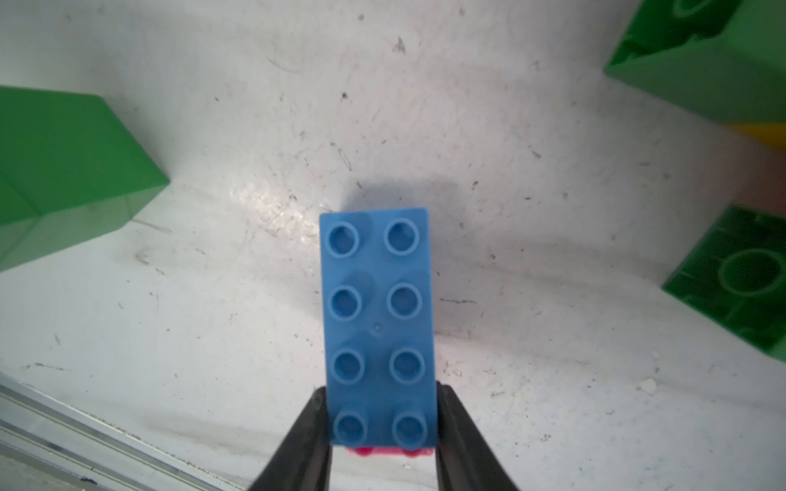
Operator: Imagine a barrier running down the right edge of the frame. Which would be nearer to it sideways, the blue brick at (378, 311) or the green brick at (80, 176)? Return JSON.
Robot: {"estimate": "the blue brick"}
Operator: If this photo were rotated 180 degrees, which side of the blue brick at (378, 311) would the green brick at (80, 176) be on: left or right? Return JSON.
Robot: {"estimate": "right"}
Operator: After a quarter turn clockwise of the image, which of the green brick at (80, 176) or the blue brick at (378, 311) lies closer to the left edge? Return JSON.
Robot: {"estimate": "the blue brick"}
